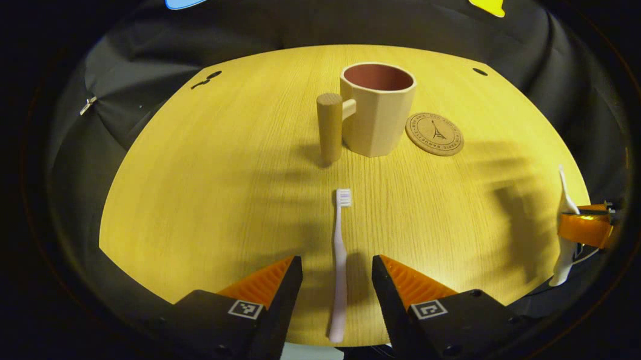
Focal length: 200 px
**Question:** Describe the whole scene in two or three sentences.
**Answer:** A yellow wooden tabletop holds a cream mug with a reddish-brown interior, a round coaster, an upright wooden peg and a toothbrush. Gripper fingers with orange pads and black-and-white markers reach in from the bottom edge. Dark fabric surrounds the table, and a white item with an orange part sits at the right edge.

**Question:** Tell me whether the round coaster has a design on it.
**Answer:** Yes, the round coaster has a dark design on it.

**Question:** How far off is the wooden desk seen at 223,181 from whoever took this picture? Round it. Write numbers in words.
**Answer:** twenty-three centimetres

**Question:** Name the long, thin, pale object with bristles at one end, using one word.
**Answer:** Toothbrush

**Question:** Roughly how much farther back than the cup seen at 375,110 is the round coaster seen at 434,133? Round it. Write numbers in words.
**Answer:** seven centimetres

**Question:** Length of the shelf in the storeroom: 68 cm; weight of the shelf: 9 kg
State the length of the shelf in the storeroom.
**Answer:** The shelf in the storeroom is 68 cm long.

